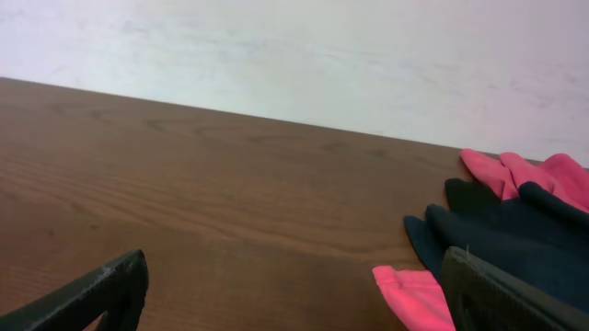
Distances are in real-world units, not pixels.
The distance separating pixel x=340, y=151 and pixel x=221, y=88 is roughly 27.0 centimetres.
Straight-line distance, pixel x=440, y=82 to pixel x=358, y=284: 41.5 centimetres.
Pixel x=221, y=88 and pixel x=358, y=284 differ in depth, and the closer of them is pixel x=358, y=284.
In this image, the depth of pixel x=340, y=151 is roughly 53.0 centimetres.
